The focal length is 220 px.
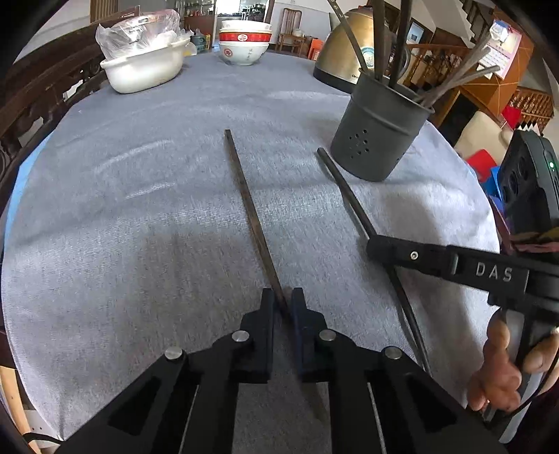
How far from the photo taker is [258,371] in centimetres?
6.2

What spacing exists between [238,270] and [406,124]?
0.175 metres

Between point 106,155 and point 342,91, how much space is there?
42.8 cm

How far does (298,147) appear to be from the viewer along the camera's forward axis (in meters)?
0.207

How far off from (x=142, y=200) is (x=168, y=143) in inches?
3.00

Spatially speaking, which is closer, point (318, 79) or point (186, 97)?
point (186, 97)

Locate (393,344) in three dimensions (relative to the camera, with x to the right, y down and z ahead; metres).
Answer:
(0.080, 0.073, 0.122)

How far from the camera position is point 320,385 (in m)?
0.103

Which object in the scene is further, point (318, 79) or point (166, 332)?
point (318, 79)

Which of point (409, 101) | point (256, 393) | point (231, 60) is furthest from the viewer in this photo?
point (231, 60)

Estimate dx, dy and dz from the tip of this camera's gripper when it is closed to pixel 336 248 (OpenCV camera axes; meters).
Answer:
(0.043, -0.028, 0.022)

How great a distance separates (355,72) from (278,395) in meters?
0.494

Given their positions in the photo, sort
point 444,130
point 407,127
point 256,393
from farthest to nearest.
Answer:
point 444,130 > point 407,127 > point 256,393

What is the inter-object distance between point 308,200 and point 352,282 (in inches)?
2.90

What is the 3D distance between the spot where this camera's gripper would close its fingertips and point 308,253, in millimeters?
36

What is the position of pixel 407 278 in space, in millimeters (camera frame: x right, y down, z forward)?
(105, 32, 150)

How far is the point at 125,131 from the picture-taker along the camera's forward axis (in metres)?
0.185

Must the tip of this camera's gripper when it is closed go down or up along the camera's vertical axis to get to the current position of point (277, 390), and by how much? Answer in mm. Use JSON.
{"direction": "down", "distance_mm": 50}

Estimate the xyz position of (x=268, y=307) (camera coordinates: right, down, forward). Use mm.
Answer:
(-5, 32, 97)

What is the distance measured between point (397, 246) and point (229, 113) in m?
0.231

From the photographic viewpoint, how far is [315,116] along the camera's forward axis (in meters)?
0.254

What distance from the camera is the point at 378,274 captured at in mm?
148

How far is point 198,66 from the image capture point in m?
0.328

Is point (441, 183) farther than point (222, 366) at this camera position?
Yes

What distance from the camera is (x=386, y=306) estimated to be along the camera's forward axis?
0.136 metres

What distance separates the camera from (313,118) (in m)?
0.249

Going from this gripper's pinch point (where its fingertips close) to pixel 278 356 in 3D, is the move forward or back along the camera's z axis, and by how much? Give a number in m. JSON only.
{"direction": "back", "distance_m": 0.021}
